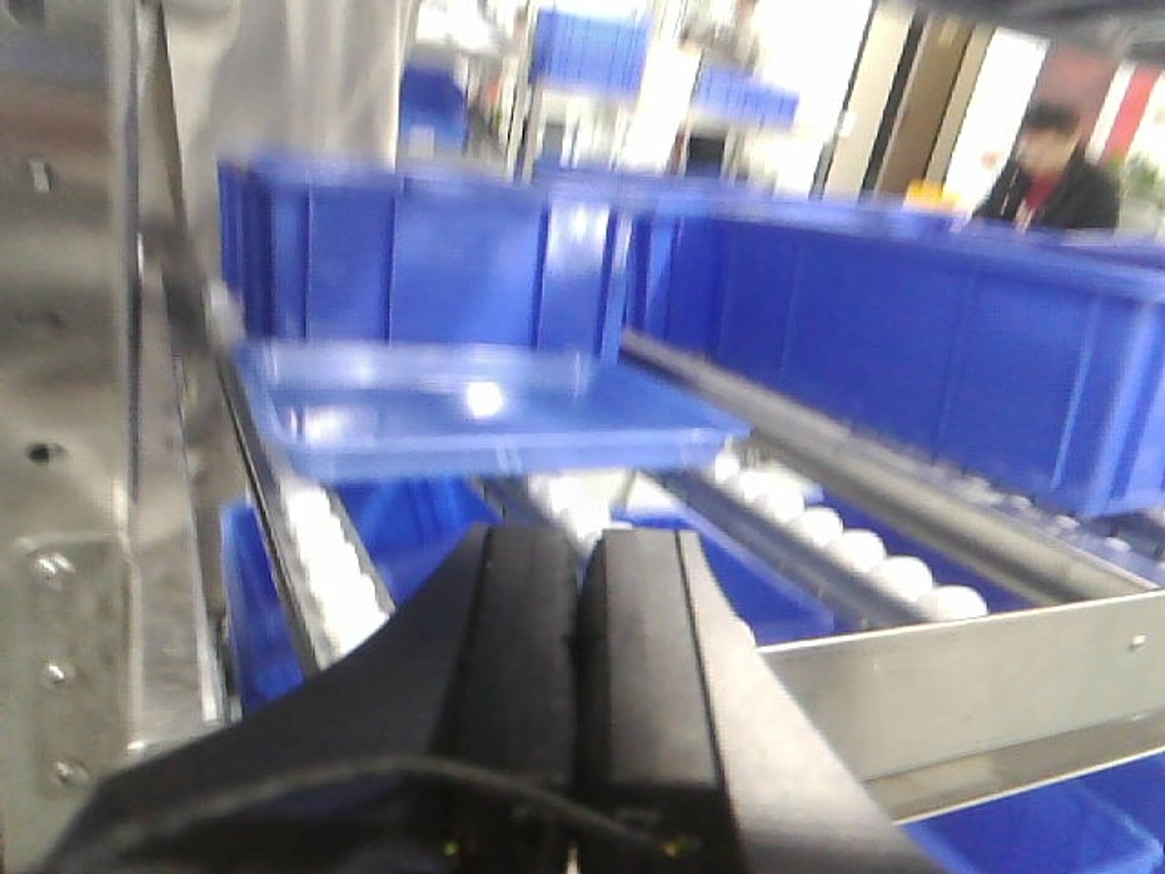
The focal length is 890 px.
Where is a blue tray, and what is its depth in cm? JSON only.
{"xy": [357, 410], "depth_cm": 64.7}
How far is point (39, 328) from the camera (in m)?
0.297
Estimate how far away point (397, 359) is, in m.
0.739
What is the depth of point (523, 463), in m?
0.552
